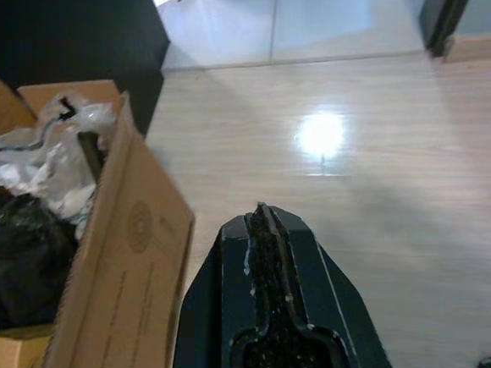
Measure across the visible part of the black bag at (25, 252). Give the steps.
True size ≈ 13.9 cm
Opposite edges: (6, 311), (41, 204)
Apparent size = √((41 - 6)² + (311 - 204)²) = 113 px
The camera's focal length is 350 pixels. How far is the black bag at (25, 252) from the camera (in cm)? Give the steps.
Distance from the camera = focal length × true size / apparent size = 350 × 13.9 / 113 = 43.1 cm
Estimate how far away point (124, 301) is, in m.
0.480
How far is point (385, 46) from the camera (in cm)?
93.5
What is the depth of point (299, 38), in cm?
102.1
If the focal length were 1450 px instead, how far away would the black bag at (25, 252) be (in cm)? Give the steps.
Distance from the camera = focal length × true size / apparent size = 1450 × 13.9 / 113 = 178.4 cm
